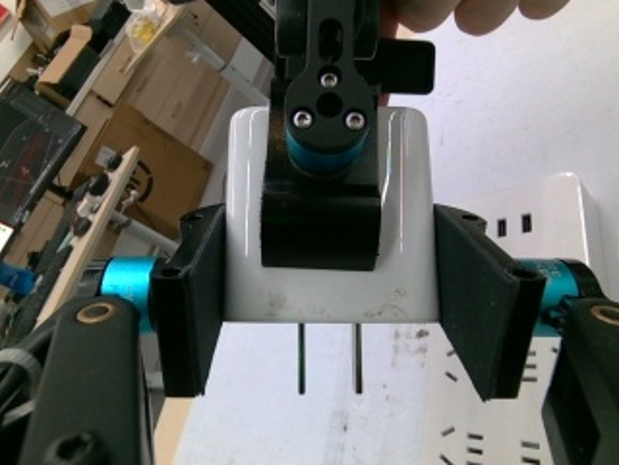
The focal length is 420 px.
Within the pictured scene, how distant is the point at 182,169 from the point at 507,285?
8.095 feet

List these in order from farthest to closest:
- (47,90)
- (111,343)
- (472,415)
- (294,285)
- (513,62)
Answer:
(47,90) → (513,62) → (472,415) → (294,285) → (111,343)

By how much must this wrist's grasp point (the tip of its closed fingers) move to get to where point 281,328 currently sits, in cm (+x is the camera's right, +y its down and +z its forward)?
(-3.1, 8.3, 28.2)

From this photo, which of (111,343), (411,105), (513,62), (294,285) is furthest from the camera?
(411,105)

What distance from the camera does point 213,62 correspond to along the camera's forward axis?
7.063ft

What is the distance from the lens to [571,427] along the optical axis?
0.070 metres

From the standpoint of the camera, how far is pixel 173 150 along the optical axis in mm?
2379

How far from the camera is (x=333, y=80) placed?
0.097 metres

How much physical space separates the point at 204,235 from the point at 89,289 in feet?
0.080

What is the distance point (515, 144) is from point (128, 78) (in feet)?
8.146

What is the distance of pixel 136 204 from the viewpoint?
7.031ft

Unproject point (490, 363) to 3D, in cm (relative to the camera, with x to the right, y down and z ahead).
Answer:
(3.2, 2.3, 7.6)

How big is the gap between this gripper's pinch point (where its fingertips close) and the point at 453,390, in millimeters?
157

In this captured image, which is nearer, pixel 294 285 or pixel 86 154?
pixel 294 285

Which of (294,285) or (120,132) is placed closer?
(294,285)

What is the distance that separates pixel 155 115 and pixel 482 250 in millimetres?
2648

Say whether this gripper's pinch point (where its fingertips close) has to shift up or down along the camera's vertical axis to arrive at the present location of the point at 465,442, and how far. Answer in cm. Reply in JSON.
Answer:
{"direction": "down", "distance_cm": 9.8}

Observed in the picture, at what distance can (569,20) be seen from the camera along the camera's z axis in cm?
33.6

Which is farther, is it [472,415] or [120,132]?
[120,132]

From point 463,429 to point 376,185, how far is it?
170 millimetres

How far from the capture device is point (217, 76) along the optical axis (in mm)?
2832

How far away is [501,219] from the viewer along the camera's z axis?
25.9 cm

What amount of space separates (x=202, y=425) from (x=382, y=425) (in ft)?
0.680

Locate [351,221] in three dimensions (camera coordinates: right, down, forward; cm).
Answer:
(1.0, -0.3, 10.3)

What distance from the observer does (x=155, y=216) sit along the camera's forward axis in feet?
7.211

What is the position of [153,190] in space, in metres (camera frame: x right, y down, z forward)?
(-0.842, -0.225, 2.228)

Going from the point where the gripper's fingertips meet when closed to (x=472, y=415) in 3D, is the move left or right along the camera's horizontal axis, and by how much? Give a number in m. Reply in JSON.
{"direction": "right", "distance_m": 0.079}
